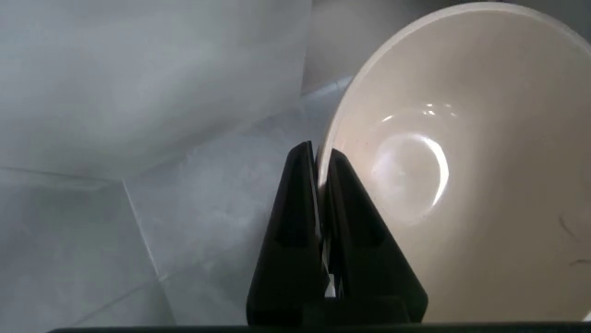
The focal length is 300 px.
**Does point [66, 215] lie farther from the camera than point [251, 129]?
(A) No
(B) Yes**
A

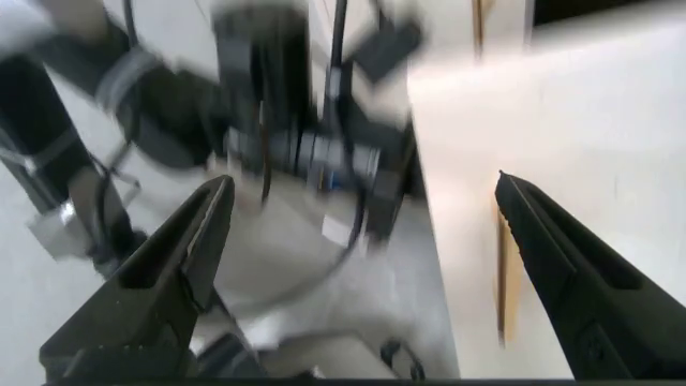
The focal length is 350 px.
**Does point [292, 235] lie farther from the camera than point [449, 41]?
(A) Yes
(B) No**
A

